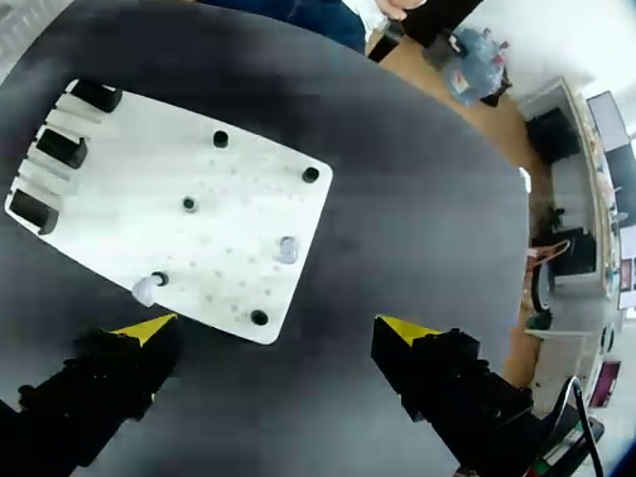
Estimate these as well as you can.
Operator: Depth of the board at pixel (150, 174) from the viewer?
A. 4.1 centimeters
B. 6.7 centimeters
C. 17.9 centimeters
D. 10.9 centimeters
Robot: C
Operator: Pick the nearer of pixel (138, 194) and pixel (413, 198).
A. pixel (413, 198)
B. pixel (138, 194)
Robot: B
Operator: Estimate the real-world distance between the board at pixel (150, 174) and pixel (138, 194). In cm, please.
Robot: 1.9 centimeters
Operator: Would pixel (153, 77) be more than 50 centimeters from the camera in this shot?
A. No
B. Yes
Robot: A
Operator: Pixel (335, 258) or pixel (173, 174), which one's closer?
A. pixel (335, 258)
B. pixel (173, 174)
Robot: B
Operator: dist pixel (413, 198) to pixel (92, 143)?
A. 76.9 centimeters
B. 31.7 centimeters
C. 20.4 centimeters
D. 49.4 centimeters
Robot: B
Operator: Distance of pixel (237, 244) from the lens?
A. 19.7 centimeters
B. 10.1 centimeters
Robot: A
